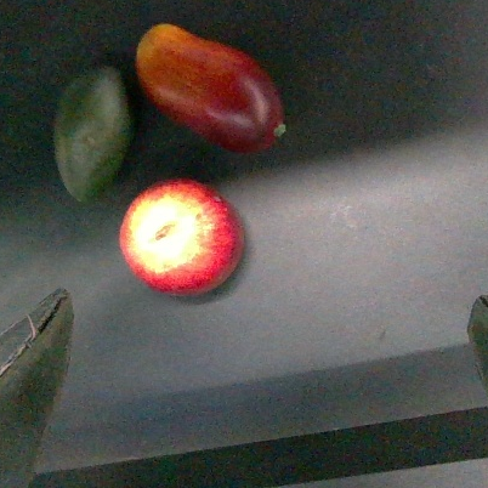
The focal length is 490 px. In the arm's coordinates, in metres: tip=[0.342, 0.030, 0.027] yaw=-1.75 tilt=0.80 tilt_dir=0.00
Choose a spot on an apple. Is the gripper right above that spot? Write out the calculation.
Apple: pixel (180, 232)
Spot straight below the gripper: (305, 325)
Gap right in the image ≈ -0.070 m
Gap up in the image ≈ 0.052 m
Image right, in the arm's axes = (cos(yaw), sin(yaw)) = (cos(-1.75), sin(-1.75)) = (-0.178, -0.984)
Image up, in the arm's axes = (-sin(yaw), cos(yaw)) = (0.984, -0.178)
Move = gap right × image right + gap up × image up = -0.070 × (-0.178, -0.984) + 0.052 × (0.984, -0.178) = (0.064, 0.060) m
Goal = tip + move = (0.342, 0.030) + (0.064, 0.060) = (0.406, 0.090) m
Distance to move = √(0.064² + 0.060²) = 0.088 m
Lined up (within 0.02 m)? 0.088 ≥ 0.02, so no
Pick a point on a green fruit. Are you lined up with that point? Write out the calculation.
Green fruit: pixel (94, 117)
Spot straight below the gripper: (305, 325)
Gap right in the image ≈ -0.136 m
Gap up in the image ≈ 0.136 m
Image right, in the arm's axes = (cos(yaw), sin(yaw)) = (cos(-1.75), sin(-1.75)) = (-0.178, -0.984)
Image up, in the arm's axes = (-sin(yaw), cos(yaw)) = (0.984, -0.178)
Move = gap right × image right + gap up × image up = -0.136 × (-0.178, -0.984) + 0.136 × (0.984, -0.178) = (0.158, 0.110) m
Goal = tip + move = (0.342, 0.030) + (0.158, 0.110) = (0.500, 0.140) m
Distance to move = √(0.158² + 0.110²) = 0.193 m
Lined up (within 0.02 m)? 0.193 ≥ 0.02, so no
